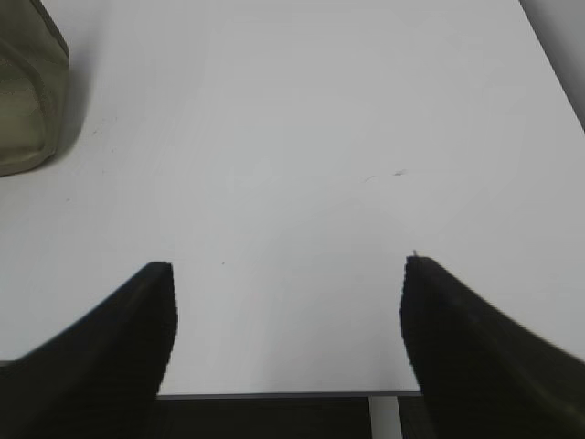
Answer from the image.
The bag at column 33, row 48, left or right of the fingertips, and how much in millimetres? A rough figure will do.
The sideways correction needed to align the end effector with the bag at column 33, row 48 is 199 mm to the left.
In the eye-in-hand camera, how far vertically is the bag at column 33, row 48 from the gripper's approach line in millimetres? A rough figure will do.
Looking through the wrist camera, the vertical separation between the gripper's forward line and the bag at column 33, row 48 is 37 mm up.
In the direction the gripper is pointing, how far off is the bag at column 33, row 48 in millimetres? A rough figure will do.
Measured along the approach axis, the fingertips are short of the bag at column 33, row 48 by 284 mm.
